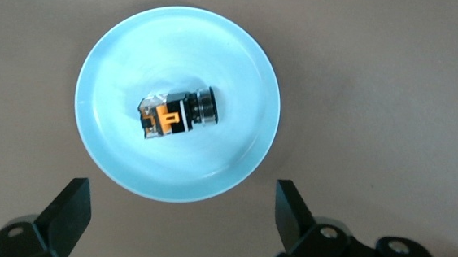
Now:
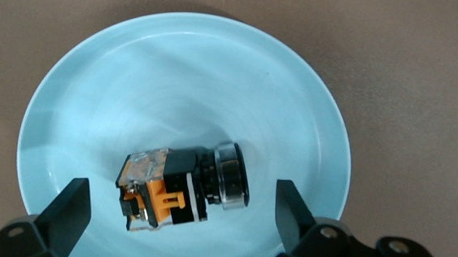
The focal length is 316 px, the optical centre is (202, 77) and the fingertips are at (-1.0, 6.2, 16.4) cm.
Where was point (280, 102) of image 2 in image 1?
[237, 62]
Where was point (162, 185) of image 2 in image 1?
[165, 108]
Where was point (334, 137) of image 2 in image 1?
[270, 85]
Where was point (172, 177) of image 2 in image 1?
[171, 104]
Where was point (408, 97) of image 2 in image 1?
[317, 58]
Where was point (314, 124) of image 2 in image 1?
[259, 76]
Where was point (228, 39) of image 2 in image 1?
[204, 23]
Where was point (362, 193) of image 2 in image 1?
[289, 119]
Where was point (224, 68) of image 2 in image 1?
[202, 41]
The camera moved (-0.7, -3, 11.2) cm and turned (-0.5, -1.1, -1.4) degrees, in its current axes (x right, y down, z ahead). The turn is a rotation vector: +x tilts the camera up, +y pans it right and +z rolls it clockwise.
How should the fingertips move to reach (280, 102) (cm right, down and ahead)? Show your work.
Same point in image 1: (237, 62)
Lens distortion: small
With the camera's turn undone = (237, 62) rotated by (0.5, 1.1, 1.4) degrees = (244, 60)
Parallax in y = 60 - 102 = -42 px
Pixels from centre = 60 - 77 = -17 px
Depth = (focal length * move down - pixels from centre * move ahead) / parallax = (316 * (-3) - (-17) * 11.2) / (-42) = (-948 - (-190.4)) / (-42) = -757.6 / (-42) = 18.0 cm
Right of the camera = (x - centre x) * depth / focal length = (280 - 202) * 18.0 / 316 = 4.4 cm
Down from the camera = (y - centre y) * depth / focal length = (102 - 77) * 18.0 / 316 = 1.4 cm
Offset = (right, down, depth) - fingertips = (4.4, 1.4, 18.0) - (-1.0, 6.2, 16.4) = (5.4, -4.8, 1.6) cm
Is that point where the fingertips would close? no
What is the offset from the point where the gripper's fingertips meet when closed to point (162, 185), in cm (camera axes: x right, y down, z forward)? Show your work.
Same point in image 1: (165, 108)
Lens distortion: small
With the camera's turn undone = (165, 108) rotated by (0.5, 1.1, 1.4) degrees = (170, 104)
Parallax in y = 104 - 185 = -81 px
Pixels from centre = 104 - 77 = 27 px
Depth = (focal length * move down - pixels from centre * move ahead) / parallax = (316 * (-3) - 27 * 11.2) / (-81) = (-948 - 302.4) / (-81) = -1250.4 / (-81) = 15.4 cm
Right of the camera = (x - centre x) * depth / focal length = (162 - 202) * 15.4 / 316 = -1.9 cm
Down from the camera = (y - centre y) * depth / focal length = (185 - 77) * 15.4 / 316 = 5.3 cm
Offset = (right, down, depth) - fingertips = (-1.9, 5.3, 15.4) - (-1.0, 6.2, 16.4) = (-0.9, -0.9, -1.0) cm
Is that point where the fingertips would close? maybe
